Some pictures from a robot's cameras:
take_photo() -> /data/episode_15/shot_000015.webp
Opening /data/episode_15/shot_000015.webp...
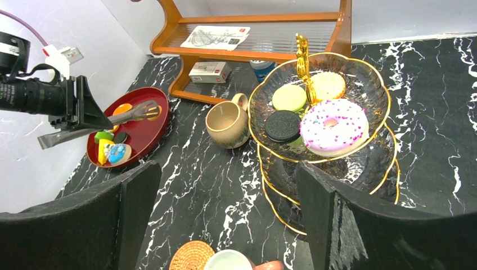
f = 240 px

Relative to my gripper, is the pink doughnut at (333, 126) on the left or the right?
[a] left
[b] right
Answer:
[b] right
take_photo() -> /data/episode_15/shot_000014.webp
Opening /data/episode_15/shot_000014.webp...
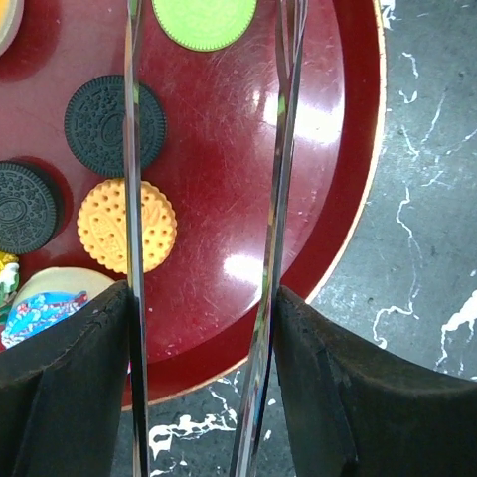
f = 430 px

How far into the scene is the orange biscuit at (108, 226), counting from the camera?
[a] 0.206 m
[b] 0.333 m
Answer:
[a] 0.206 m
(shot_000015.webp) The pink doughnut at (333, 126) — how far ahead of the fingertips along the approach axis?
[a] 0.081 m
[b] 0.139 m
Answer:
[a] 0.081 m
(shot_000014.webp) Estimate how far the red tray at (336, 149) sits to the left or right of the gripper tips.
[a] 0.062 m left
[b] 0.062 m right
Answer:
[b] 0.062 m right
